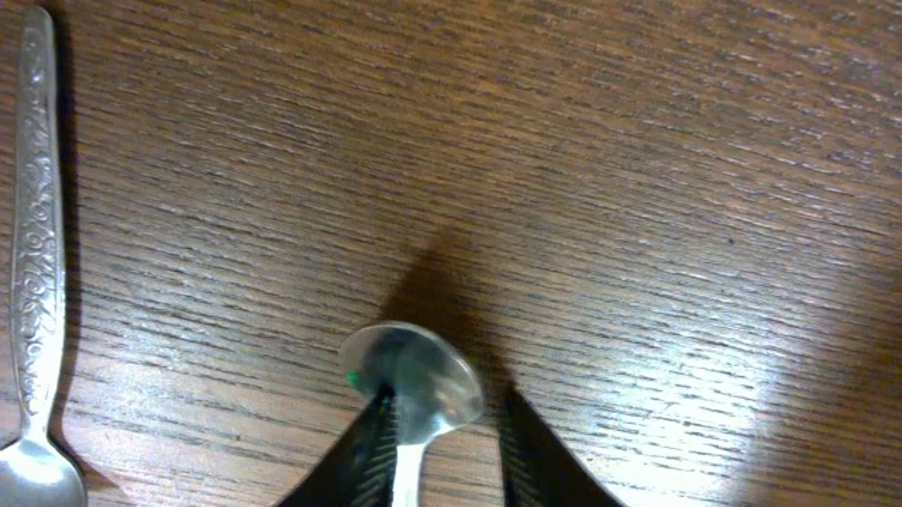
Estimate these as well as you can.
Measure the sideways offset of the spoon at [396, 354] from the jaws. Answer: left by 0.010 m
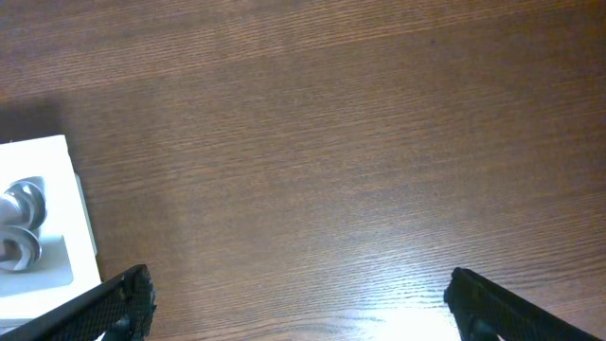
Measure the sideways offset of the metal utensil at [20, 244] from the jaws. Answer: left by 0.229 m
